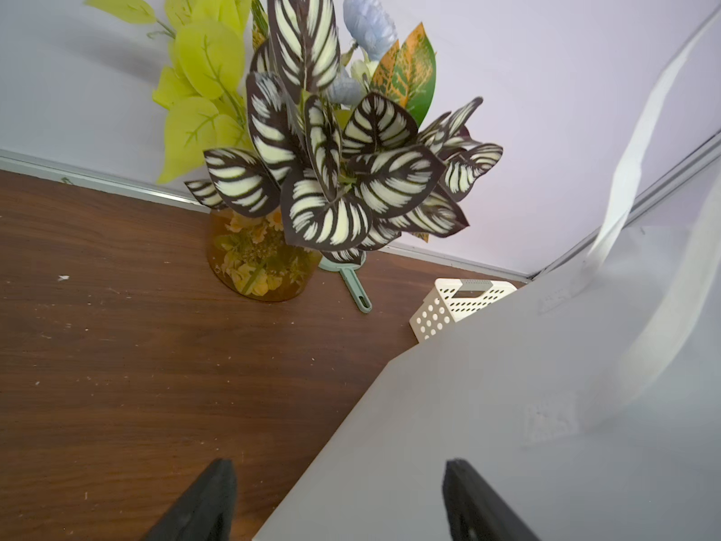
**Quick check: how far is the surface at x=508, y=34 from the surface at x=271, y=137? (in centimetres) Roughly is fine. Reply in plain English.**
The distance separating the surface at x=508, y=34 and the surface at x=271, y=137 is roughly 41 cm.

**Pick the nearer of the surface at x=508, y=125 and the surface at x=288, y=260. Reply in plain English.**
Depth-wise, of the surface at x=508, y=125 and the surface at x=288, y=260, the nearer is the surface at x=288, y=260.

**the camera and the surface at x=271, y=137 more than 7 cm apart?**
Yes.

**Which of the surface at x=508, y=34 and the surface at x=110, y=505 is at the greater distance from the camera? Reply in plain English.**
In terms of distance to the camera, between the surface at x=508, y=34 and the surface at x=110, y=505 the larger belongs to the surface at x=508, y=34.

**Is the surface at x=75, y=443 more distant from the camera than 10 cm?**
Yes.

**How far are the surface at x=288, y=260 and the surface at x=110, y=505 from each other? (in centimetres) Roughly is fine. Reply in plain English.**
As the crow flies, the surface at x=288, y=260 to the surface at x=110, y=505 is 25 cm.

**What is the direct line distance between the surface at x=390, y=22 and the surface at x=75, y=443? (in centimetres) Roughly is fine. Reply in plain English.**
The vector from the surface at x=390, y=22 to the surface at x=75, y=443 has a length of 39 cm.

